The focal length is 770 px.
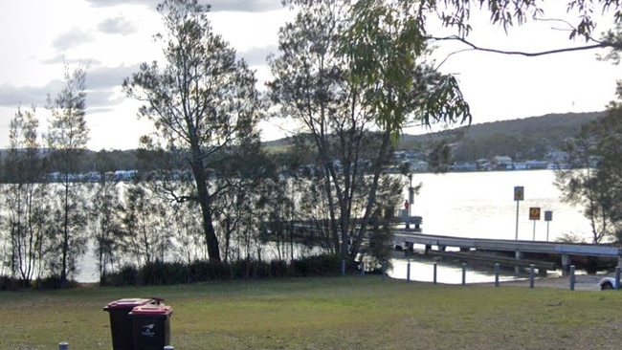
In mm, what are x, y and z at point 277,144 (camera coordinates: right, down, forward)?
(-1619, -1478, 37750)

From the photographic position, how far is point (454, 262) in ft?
157

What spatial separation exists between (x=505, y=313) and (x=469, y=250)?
1413 inches

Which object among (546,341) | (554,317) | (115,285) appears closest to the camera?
(546,341)

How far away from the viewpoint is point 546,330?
12.4 meters

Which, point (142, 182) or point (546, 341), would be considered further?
point (142, 182)

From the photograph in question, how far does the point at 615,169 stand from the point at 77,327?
3467cm

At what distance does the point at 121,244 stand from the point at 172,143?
5131 mm

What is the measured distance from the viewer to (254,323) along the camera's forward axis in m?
14.8

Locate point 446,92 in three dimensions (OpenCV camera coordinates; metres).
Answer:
(1.52, -0.93, 8.62)

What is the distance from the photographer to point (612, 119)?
41625 millimetres

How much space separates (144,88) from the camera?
3453cm

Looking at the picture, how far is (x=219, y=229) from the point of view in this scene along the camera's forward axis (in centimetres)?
3616

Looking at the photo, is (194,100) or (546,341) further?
(194,100)

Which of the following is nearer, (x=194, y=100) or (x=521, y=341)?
(x=521, y=341)

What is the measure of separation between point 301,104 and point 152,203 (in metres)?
8.23

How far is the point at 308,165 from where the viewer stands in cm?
3744

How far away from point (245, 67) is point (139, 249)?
9672 millimetres

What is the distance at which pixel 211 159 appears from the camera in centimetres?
3562

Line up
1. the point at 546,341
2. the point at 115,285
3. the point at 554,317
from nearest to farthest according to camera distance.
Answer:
the point at 546,341 → the point at 554,317 → the point at 115,285

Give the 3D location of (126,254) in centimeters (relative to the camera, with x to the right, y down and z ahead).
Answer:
(-845, 366, 3531)

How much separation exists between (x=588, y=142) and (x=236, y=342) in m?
42.7

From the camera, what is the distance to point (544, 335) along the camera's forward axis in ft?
39.0
